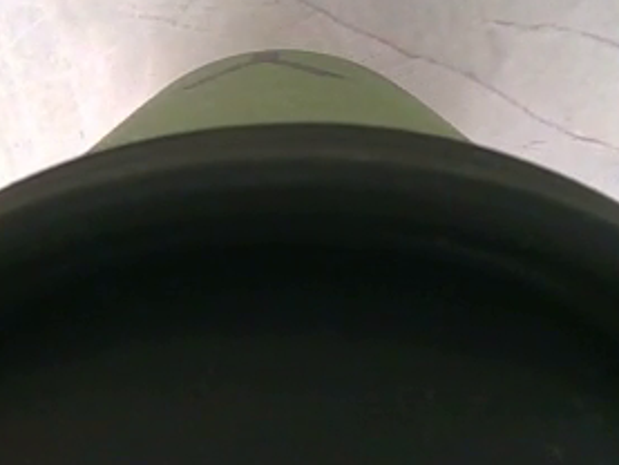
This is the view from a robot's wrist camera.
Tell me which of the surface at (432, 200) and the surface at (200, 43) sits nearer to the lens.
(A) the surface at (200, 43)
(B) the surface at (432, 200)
(B)
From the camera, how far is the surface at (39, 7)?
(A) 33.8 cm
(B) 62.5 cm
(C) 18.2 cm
(C)
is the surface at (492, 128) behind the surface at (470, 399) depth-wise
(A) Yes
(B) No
(A)
